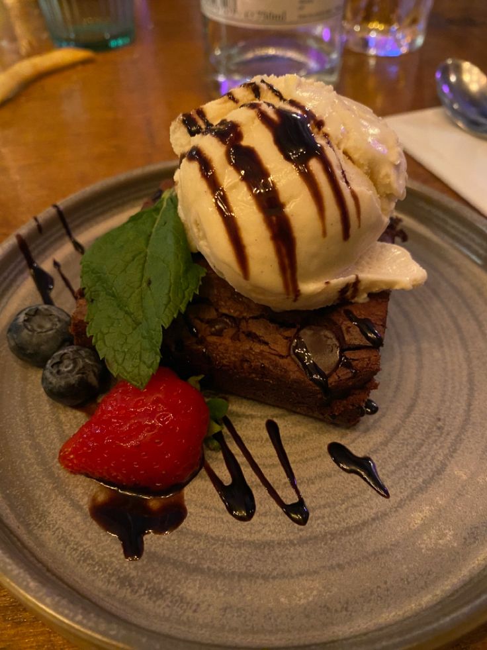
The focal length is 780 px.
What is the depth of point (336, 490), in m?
0.194
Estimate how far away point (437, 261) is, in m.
0.246
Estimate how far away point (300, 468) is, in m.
0.199
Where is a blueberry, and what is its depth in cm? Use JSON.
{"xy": [38, 333], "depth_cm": 21.2}
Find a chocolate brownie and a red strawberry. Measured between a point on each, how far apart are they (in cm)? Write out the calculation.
Chocolate brownie: at (270, 346), depth ~ 20.3 cm
Red strawberry: at (142, 435), depth ~ 19.0 cm
Offset across the image ~ 3.8 cm
Depth offset = 20.3 - 19.0 = 1.3 cm
Distance = sqrt(offset across the image**2 + depth offset**2) = sqrt(3.8**2 + 1.3**2) = 4.0 cm
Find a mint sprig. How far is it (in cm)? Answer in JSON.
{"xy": [138, 288], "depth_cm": 20.3}
